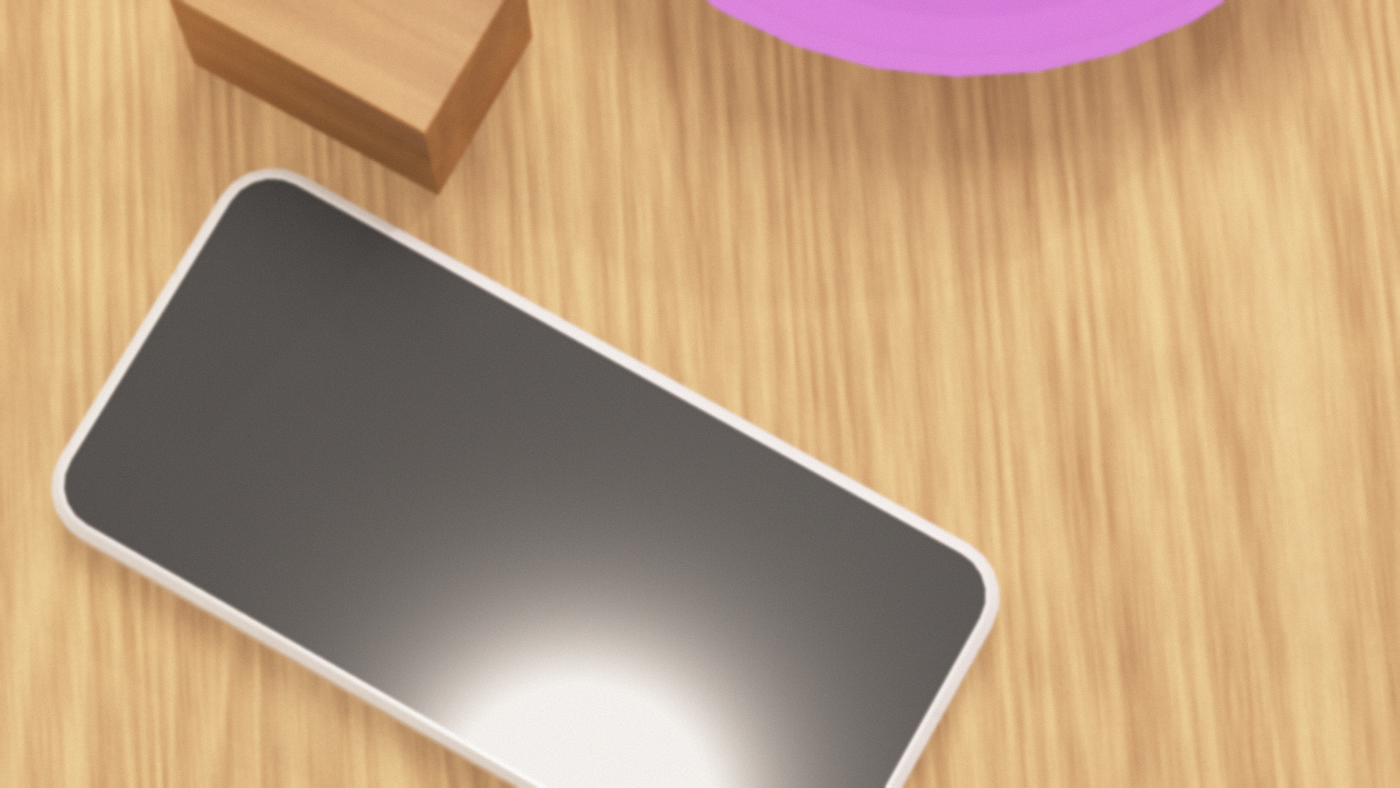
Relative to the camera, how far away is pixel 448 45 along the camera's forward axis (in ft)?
2.191

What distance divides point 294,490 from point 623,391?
5.5 cm

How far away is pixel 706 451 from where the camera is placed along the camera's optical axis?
2.235 ft

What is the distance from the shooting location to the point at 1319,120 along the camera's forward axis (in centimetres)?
70.3

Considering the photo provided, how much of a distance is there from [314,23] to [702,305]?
0.080m

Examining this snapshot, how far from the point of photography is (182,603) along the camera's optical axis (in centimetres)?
68.4

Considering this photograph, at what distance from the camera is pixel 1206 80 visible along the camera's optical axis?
0.704m

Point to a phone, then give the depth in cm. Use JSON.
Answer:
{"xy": [509, 521], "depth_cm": 67.9}

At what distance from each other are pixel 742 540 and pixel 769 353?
0.112 feet

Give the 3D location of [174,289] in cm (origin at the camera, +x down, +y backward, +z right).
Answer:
(-1.7, -68.8, -8.5)

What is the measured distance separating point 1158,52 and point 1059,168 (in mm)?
26

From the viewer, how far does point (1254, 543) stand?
0.686 metres

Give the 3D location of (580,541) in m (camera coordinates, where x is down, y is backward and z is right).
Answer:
(0.024, -0.678, -0.019)

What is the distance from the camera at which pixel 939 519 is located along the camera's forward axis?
687 millimetres

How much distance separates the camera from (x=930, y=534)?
0.678 m
